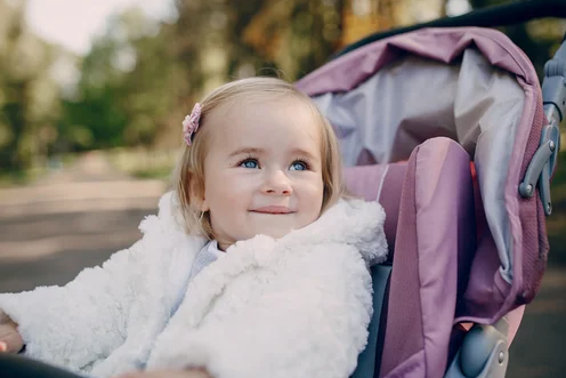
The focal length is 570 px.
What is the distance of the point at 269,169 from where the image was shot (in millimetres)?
1553

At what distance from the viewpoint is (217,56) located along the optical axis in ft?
69.9

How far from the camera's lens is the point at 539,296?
16.4ft

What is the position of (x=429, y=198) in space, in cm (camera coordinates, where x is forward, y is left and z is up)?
(140, -35, -2)

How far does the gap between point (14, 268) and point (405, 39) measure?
541 centimetres

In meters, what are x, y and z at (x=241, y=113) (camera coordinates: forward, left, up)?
(1.61, 0.12, 0.21)

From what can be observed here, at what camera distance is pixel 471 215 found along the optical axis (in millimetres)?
1524

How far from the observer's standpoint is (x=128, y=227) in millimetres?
8731

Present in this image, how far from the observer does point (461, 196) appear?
147 cm

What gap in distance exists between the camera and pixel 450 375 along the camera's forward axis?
4.23ft

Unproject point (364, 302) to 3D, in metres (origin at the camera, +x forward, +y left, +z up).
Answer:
(1.38, -0.20, -0.27)

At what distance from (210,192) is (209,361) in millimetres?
656

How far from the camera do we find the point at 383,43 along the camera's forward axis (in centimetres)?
216

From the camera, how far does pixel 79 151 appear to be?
44.7 metres

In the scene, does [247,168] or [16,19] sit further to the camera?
[16,19]

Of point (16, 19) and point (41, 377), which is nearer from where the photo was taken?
point (41, 377)

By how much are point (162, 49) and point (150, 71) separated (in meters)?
2.64

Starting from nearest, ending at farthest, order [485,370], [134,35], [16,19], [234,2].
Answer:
[485,370]
[234,2]
[16,19]
[134,35]

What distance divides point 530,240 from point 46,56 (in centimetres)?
2805

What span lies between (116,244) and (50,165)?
3502 cm

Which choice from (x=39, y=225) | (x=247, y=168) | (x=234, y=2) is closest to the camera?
(x=247, y=168)

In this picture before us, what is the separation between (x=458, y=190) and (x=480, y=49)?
59 centimetres

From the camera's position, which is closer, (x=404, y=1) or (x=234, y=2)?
(x=404, y=1)
